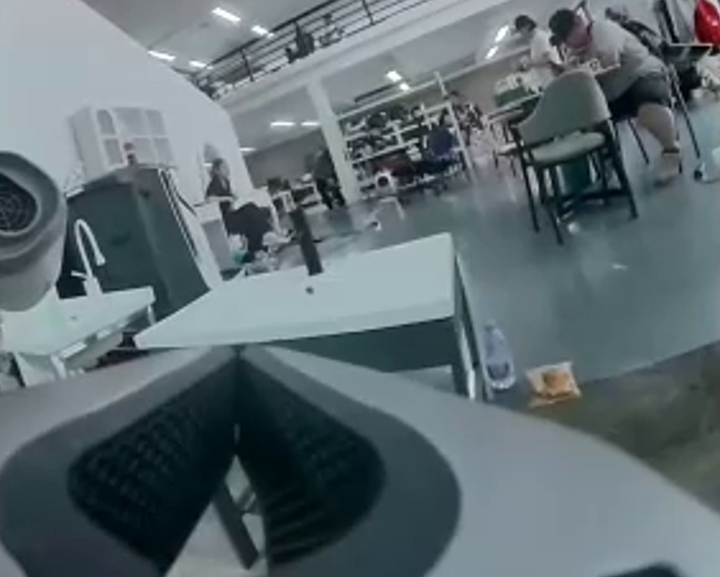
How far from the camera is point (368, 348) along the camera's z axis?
694 millimetres

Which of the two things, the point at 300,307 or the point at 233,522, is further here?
the point at 233,522

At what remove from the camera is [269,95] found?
6.20 m

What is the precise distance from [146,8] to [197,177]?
561.5cm

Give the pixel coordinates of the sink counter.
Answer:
(330, 279)

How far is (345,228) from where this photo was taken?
440.5 centimetres

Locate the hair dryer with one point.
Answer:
(1, 218)

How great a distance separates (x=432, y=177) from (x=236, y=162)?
2.85 metres

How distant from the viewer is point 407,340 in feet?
2.21

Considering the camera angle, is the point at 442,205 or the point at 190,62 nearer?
the point at 442,205

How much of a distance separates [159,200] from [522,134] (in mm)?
1892

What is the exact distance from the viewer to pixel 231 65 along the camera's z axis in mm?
6756

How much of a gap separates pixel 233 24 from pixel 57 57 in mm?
5946

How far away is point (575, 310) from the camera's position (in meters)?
1.43

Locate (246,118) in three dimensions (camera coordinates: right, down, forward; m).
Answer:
(-2.110, -3.217, 6.674)

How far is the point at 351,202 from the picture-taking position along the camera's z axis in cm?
658.8

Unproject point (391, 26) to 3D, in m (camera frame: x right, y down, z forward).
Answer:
(0.724, -4.053, 5.316)

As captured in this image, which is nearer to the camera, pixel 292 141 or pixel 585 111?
pixel 585 111

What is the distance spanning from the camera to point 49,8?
2073 millimetres
